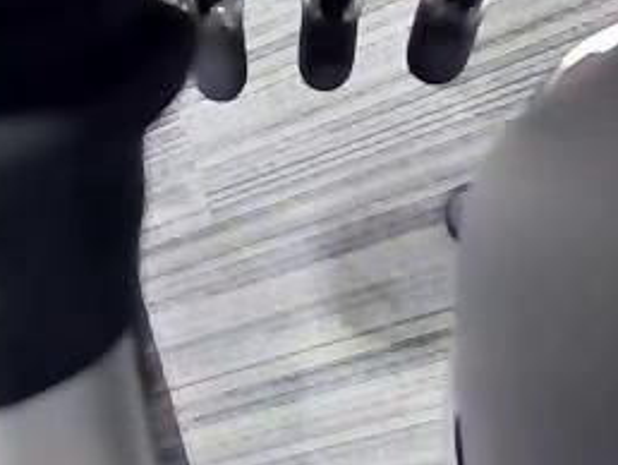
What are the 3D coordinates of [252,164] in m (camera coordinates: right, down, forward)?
(-0.047, -0.058, 0.600)

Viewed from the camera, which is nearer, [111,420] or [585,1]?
[111,420]

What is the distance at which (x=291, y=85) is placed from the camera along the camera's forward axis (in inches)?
23.11

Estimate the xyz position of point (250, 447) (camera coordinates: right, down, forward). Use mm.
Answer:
(-50, 178, 615)

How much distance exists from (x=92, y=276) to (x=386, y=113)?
505 mm

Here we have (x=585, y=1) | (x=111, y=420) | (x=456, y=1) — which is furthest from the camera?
(x=585, y=1)

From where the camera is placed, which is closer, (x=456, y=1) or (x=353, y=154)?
(x=456, y=1)

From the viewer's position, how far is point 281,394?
604 millimetres

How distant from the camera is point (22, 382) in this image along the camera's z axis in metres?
0.080

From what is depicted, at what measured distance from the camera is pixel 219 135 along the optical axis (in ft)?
1.995

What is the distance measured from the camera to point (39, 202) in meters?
0.069

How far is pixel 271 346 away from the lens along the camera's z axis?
0.604 m

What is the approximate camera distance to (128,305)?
0.089 metres

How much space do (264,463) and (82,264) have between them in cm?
56.8

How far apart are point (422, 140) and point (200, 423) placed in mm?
304

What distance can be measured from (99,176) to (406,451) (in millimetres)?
543

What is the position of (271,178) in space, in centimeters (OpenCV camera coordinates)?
(-3.1, -4.5, 59.6)

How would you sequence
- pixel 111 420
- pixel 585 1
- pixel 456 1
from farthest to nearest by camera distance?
pixel 585 1 → pixel 456 1 → pixel 111 420

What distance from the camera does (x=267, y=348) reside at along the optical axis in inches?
23.83

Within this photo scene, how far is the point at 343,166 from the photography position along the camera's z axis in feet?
1.896

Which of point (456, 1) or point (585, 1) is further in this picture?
point (585, 1)

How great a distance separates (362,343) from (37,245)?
0.522 m

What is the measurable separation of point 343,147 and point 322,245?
0.267ft
